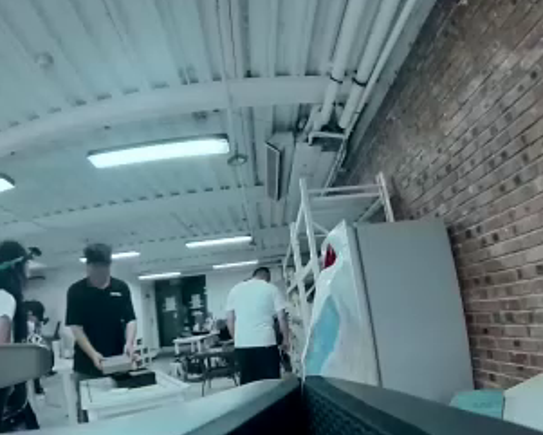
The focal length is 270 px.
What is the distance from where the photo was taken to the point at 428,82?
128.5 cm

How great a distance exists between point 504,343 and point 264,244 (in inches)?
153.40

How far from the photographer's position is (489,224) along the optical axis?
953 millimetres

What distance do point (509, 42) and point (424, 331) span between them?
1.25m

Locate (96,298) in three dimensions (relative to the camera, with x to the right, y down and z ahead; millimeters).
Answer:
(-1259, 549, 1756)

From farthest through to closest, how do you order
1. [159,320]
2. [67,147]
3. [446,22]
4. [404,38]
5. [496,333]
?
[159,320] > [67,147] > [404,38] > [446,22] > [496,333]

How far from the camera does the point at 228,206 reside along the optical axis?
4.04m

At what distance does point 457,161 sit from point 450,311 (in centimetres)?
72.8

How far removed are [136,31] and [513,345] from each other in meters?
2.67

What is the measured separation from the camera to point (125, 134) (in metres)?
2.46

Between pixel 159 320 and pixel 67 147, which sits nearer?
pixel 67 147

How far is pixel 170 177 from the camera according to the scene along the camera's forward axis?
3.29 m

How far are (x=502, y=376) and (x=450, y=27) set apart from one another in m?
1.67

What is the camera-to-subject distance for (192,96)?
198.2cm

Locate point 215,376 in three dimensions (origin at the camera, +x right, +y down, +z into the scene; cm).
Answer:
(-94.8, 250.5, 393.8)

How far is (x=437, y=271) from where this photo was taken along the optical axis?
1102 millimetres

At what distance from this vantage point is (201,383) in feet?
12.45

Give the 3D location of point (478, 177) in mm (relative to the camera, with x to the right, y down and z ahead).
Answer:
(911, -196, 1005)

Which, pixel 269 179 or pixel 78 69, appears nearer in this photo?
pixel 78 69

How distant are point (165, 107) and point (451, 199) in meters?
2.04

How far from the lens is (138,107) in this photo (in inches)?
77.72

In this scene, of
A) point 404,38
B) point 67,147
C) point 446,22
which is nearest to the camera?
point 446,22

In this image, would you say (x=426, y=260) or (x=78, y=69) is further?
(x=78, y=69)
